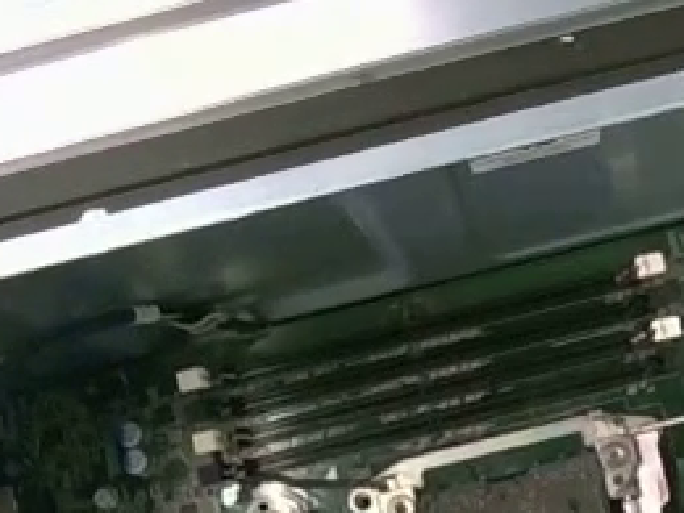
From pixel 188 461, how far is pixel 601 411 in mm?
135

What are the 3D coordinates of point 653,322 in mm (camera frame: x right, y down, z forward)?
(96, 20, 312)

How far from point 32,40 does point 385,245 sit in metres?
0.186

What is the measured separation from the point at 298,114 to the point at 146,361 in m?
0.175

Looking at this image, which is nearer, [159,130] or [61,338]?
[61,338]

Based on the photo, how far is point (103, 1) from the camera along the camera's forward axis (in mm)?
412

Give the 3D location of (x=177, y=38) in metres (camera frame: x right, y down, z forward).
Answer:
(-0.057, -0.077, 0.404)

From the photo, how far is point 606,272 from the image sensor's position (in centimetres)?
32.9

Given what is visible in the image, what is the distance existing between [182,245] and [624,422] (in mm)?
148

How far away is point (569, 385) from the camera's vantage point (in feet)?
1.069

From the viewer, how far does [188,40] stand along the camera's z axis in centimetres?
40.3

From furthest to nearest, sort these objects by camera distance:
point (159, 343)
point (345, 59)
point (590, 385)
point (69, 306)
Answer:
point (345, 59), point (159, 343), point (590, 385), point (69, 306)

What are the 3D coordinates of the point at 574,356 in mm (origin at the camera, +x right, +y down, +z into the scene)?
(74, 32, 327)

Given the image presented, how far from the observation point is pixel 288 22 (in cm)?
39.7

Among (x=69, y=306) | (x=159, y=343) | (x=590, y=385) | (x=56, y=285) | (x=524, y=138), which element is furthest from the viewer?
(x=159, y=343)

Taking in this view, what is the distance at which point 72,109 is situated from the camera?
405 millimetres

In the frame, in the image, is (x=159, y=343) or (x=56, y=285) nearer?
(x=56, y=285)

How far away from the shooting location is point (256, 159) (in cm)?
20.2

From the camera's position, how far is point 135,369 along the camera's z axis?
356 millimetres

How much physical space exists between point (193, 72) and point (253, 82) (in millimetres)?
22

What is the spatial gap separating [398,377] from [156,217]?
15.0cm

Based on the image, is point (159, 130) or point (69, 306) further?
point (159, 130)

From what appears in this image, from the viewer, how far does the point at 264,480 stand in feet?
1.114
